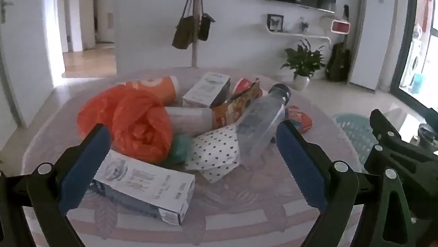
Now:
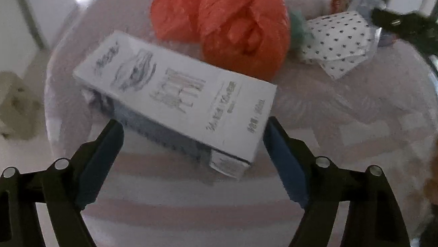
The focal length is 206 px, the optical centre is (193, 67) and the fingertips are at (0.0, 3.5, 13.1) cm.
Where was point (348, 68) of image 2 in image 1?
[225, 172]
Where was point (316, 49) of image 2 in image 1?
[197, 161]
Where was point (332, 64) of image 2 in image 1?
[210, 171]
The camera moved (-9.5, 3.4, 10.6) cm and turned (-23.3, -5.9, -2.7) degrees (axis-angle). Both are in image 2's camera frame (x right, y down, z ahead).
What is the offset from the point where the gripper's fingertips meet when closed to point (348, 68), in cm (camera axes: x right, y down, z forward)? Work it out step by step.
Match in image 1: (225, 172)
Lens distortion: too large to triangulate
Estimated depth ≈ 16.7 cm
Right of the camera ≈ 16.0 cm
Down from the camera ≈ 0.1 cm
Offset = (right, down, depth) - fingertips = (16.0, 0.1, 16.7) - (0.0, 3.5, 13.1) = (16.0, -3.4, 3.6) cm
Between the fingers? no
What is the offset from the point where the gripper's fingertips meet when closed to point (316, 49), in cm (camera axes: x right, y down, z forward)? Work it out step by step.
Match in image 1: (197, 161)
Lens distortion: too large to triangulate
Estimated depth ≈ 18.2 cm
Right of the camera ≈ 12.6 cm
Down from the camera ≈ -1.8 cm
Offset = (right, down, depth) - fingertips = (12.6, -1.8, 18.2) - (0.0, 3.5, 13.1) = (12.6, -5.3, 5.1) cm
Between the fingers? no
